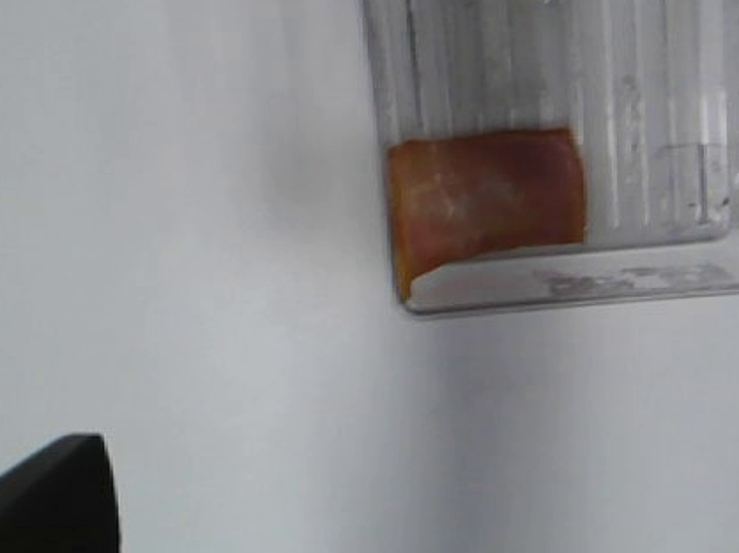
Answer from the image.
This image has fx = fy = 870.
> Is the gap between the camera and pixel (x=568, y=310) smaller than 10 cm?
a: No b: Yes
a
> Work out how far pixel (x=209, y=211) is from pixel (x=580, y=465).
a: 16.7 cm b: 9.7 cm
a
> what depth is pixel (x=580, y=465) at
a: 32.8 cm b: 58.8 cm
a
